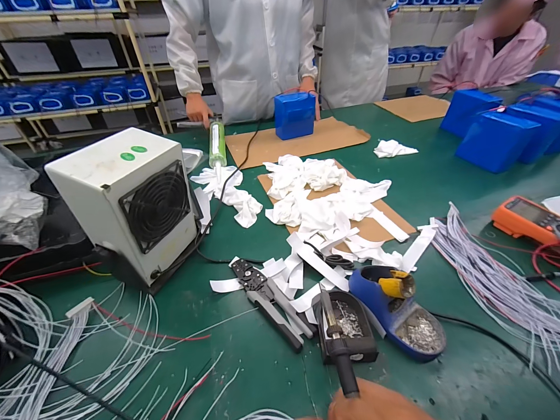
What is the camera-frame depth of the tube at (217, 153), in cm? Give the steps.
Opposite edges: (217, 121), (217, 179)
True span across the view ≈ 19.9 cm
Apparent span = 179 − 121 = 58 px
Focal length ≈ 240 px
Distance from the camera = focal length × true span / apparent span = 240 × 19.9 / 58 = 82.3 cm
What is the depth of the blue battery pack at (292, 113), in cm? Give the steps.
Opposite edges: (295, 92), (294, 138)
True span across the view ≈ 17.6 cm
Apparent span = √((295 − 294)² + (138 − 92)²) = 46 px
Distance from the camera = focal length × true span / apparent span = 240 × 17.6 / 46 = 91.8 cm
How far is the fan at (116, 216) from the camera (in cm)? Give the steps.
Opposite edges: (72, 152), (159, 289)
True span across the view ≈ 27.8 cm
Apparent span = √((159 − 72)² + (289 − 152)²) = 162 px
Distance from the camera = focal length × true span / apparent span = 240 × 27.8 / 162 = 41.2 cm
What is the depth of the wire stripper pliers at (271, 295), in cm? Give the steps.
Opposite edges: (236, 257), (309, 338)
True span across the view ≈ 19.3 cm
Apparent span = √((309 − 236)² + (338 − 257)²) = 109 px
Distance from the camera = focal length × true span / apparent span = 240 × 19.3 / 109 = 42.5 cm
